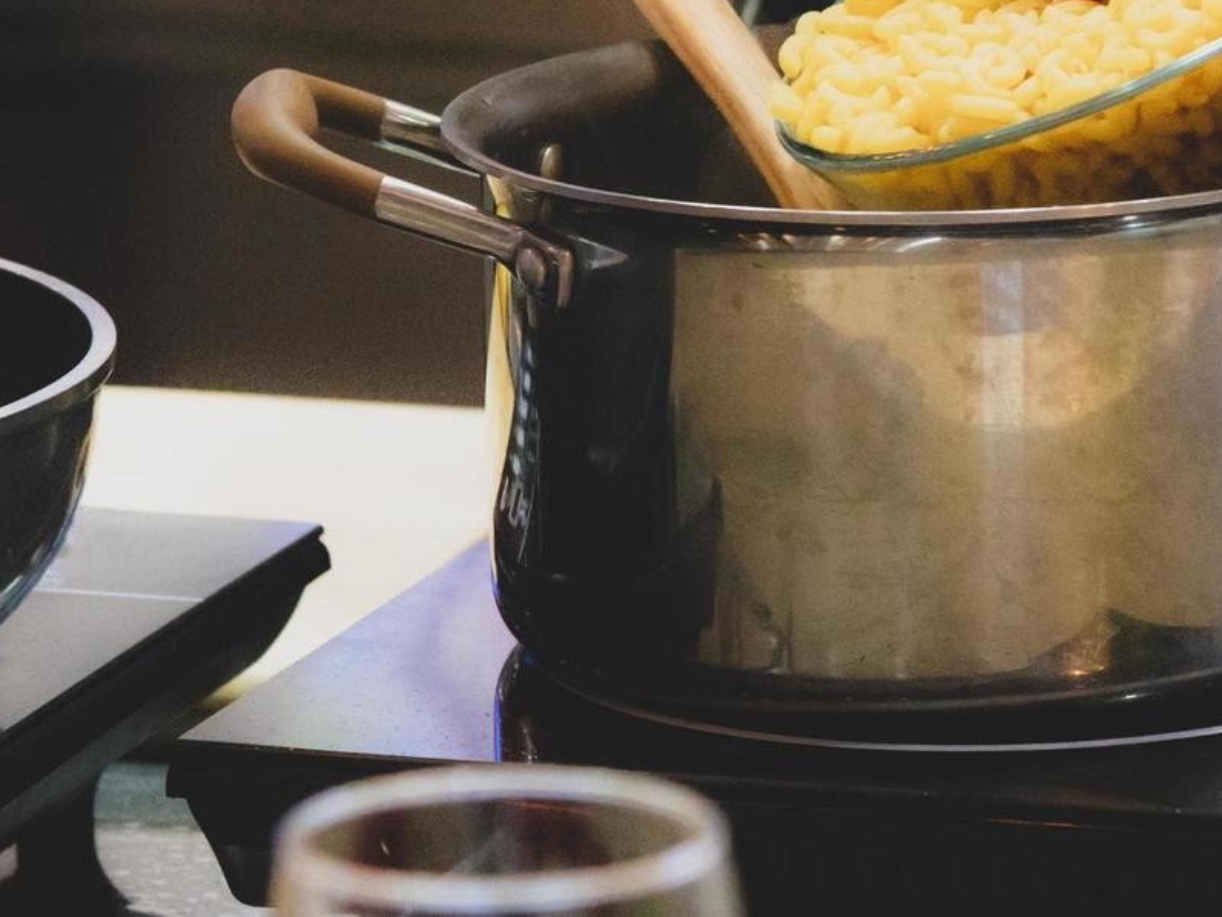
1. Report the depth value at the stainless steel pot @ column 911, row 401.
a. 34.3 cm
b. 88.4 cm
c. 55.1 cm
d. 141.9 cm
b
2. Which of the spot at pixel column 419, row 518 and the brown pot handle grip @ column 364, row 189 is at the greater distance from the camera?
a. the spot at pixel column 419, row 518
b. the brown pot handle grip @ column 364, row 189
a
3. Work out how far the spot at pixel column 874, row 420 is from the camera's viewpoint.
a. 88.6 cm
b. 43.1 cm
a
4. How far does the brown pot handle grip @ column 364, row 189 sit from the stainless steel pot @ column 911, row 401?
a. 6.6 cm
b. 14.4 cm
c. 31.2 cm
b
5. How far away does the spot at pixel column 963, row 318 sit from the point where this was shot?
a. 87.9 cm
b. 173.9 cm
a
